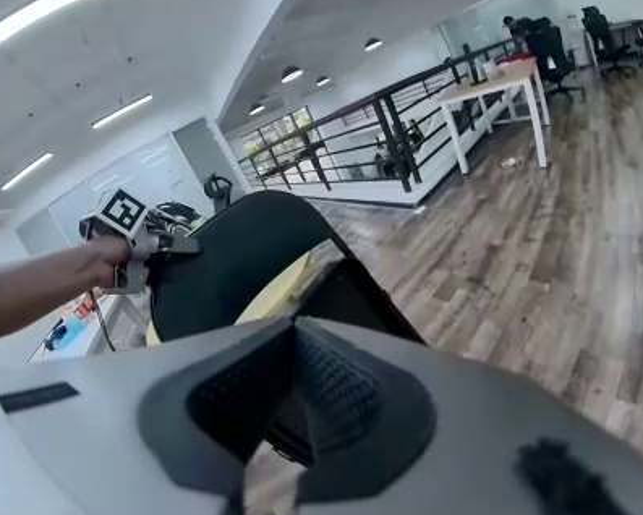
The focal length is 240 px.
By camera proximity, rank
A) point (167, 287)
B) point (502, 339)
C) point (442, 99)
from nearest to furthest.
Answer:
point (167, 287) < point (502, 339) < point (442, 99)

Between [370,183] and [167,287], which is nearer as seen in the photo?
[167,287]

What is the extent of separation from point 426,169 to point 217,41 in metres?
3.490

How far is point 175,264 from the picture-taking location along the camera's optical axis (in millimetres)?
404

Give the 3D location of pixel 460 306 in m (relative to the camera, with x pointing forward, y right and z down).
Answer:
(1.109, 0.655, 0.254)

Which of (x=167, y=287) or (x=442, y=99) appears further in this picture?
(x=442, y=99)

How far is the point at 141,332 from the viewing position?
3.916 feet

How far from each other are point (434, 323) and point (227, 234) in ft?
3.374

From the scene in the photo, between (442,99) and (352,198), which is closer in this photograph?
(442,99)

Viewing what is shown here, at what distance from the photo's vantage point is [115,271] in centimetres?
30.5

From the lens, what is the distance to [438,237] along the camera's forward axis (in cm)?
157.5

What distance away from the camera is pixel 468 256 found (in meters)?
1.311

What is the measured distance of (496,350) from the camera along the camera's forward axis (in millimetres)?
870

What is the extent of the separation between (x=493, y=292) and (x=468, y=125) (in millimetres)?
2555

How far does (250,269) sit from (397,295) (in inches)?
41.45

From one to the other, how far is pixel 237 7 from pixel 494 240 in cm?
338.3

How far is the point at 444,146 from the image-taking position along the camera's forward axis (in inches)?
93.47

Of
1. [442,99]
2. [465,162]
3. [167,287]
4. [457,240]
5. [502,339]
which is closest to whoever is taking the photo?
[167,287]

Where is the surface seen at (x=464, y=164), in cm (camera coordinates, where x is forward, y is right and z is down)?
(198.2, 134.0, -79.8)

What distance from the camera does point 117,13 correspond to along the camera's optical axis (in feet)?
4.809

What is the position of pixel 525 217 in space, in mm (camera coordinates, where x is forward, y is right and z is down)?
(1273, 1264, -178)

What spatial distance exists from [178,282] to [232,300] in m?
0.110

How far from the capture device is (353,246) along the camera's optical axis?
6.451ft
